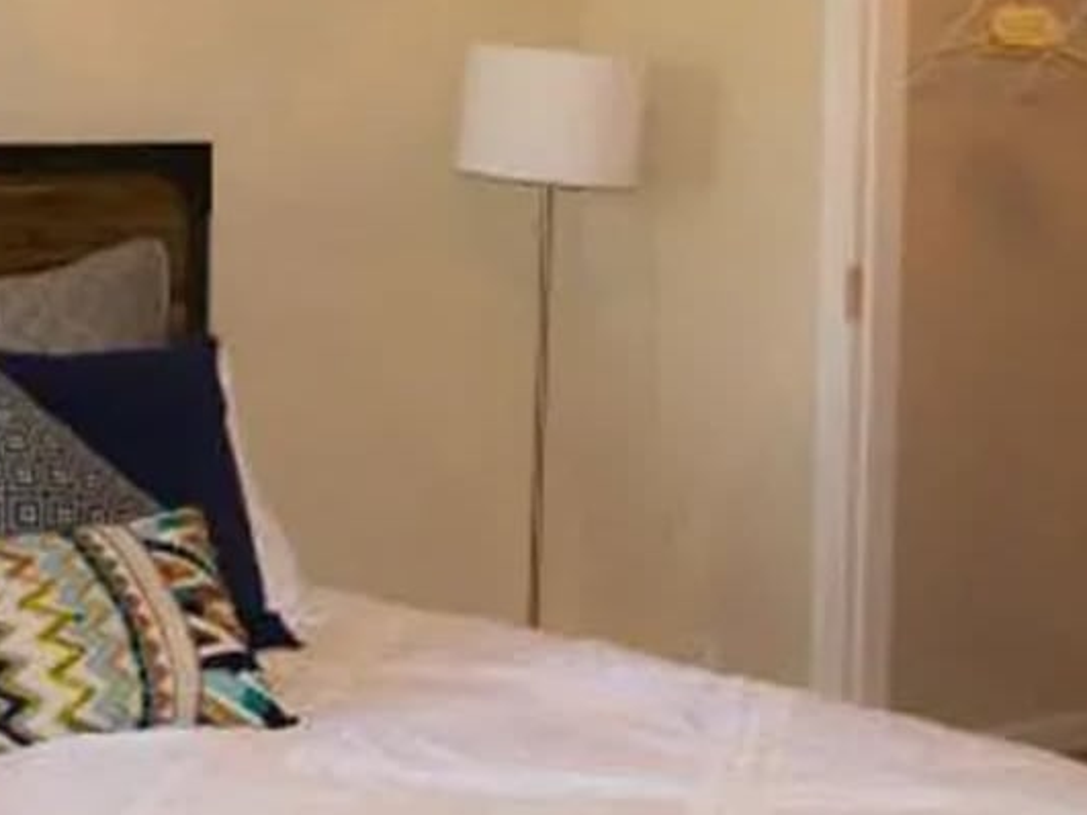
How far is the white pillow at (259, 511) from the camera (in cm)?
381.1
